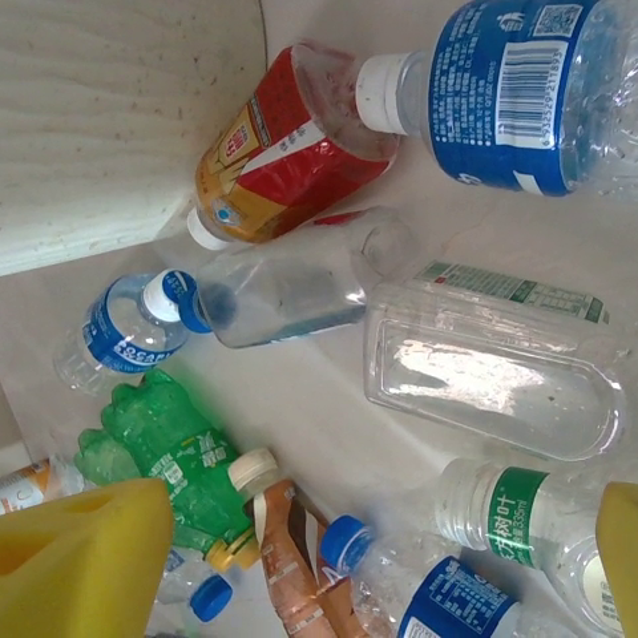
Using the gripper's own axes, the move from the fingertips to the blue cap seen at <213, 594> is 5.4in to the left, 12.6in down and 8.2in forward.
